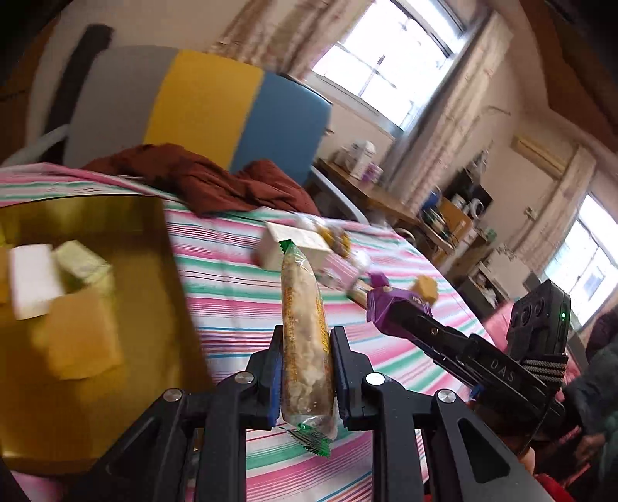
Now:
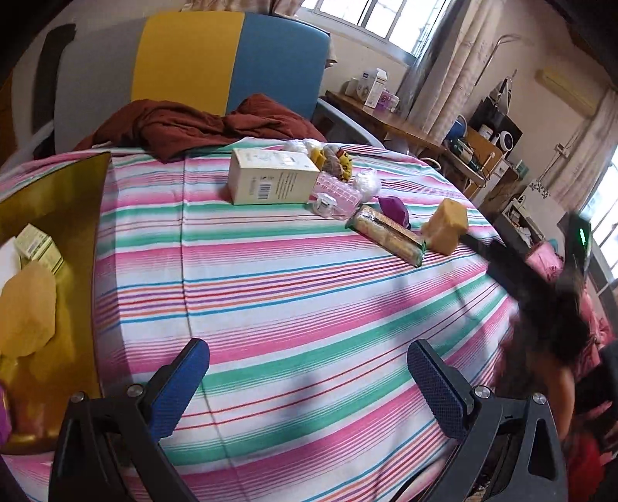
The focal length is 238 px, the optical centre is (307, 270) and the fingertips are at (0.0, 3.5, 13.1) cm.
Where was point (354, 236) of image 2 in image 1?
[351, 304]
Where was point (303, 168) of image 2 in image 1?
[319, 247]
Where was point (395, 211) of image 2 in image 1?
[381, 285]
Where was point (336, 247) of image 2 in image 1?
[340, 312]
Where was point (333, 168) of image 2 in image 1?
[337, 247]
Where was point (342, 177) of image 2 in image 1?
[342, 255]
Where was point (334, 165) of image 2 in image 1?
[338, 244]
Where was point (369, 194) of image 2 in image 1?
[362, 270]
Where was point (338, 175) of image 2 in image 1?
[340, 253]
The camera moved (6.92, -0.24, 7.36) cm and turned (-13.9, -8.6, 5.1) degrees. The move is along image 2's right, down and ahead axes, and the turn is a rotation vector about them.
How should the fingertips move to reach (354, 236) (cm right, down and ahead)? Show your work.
In image 1: (351, 304)
Lens distortion: small
With the camera's turn undone = (351, 304) rotated by (13.9, 8.6, -5.1) degrees = (390, 240)
Disparity in x = 390 - 354 = 36 px
Pixels from centre = 390 - 307 = 83 px
Depth = (focal length * move right - pixels from centre * move ahead) / disparity = (238 * 6.92 - 83 * 7.36) / 36 = (1646.96 - 610.88) / 36 = 1036.08 / 36 = 28.8 cm
Right of the camera = (x - centre x) * depth / focal length = (354 - 307) * 28.8 / 238 = 5.7 cm
Down from the camera = (y - centre y) * depth / focal length = (236 - 270) * 28.8 / 238 = -4.1 cm
From the fingertips = (right, down, depth) - fingertips = (5.7, -4.1, 28.8) - (0.0, 3.5, 13.1) = (5.7, -7.6, 15.7) cm
Between the fingers? no
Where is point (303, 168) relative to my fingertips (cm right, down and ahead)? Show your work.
In image 1: (319, 247)
Lens distortion: small
With the camera's turn undone = (319, 247) rotated by (13.9, 8.6, -5.1) degrees = (352, 182)
Disparity in x = 352 - 303 = 49 px
Pixels from centre = 352 - 307 = 45 px
Depth = (focal length * move right - pixels from centre * move ahead) / disparity = (238 * 6.92 - 45 * 7.36) / 49 = (1646.96 - 331.2) / 49 = 1315.76 / 49 = 26.9 cm
Right of the camera ~ -0.5 cm
Down from the camera ~ -12.3 cm
From the fingertips = (right, down, depth) - fingertips = (-0.5, -12.3, 26.9) - (0.0, 3.5, 13.1) = (-0.5, -15.8, 13.8) cm
Between the fingers? no
